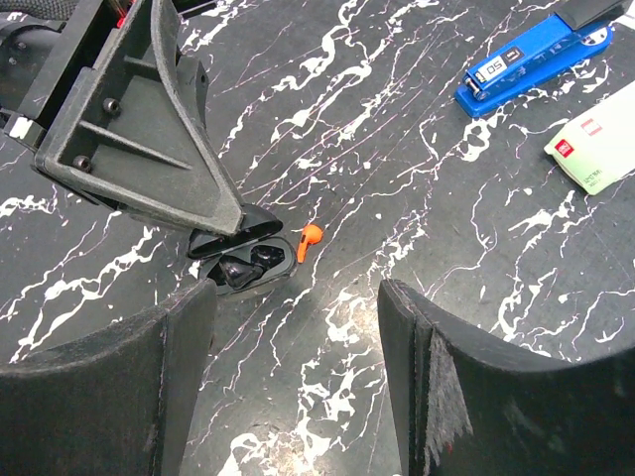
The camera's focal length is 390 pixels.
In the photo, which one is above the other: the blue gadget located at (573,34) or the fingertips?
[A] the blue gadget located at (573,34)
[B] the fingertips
A
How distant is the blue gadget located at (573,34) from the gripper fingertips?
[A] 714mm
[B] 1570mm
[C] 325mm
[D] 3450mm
C
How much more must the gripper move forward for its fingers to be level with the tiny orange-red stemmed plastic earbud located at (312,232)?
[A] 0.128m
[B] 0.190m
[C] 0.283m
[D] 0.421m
A
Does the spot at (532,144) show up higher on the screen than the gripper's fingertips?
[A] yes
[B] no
A
